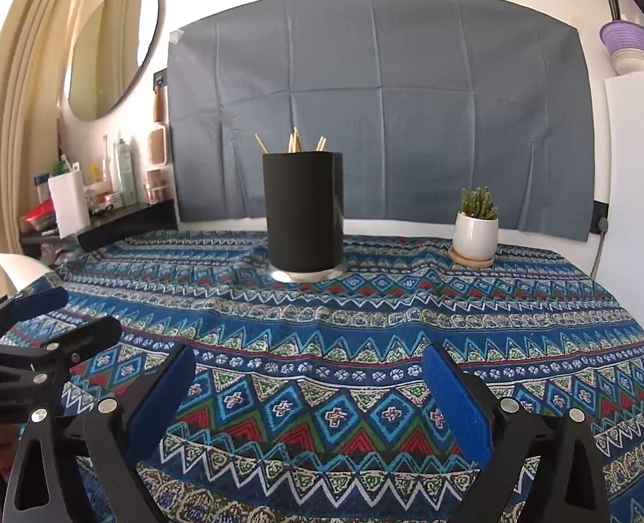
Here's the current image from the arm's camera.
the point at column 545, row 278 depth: 14 in
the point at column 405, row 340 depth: 9 in
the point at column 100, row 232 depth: 20 in
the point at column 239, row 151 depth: 25 in
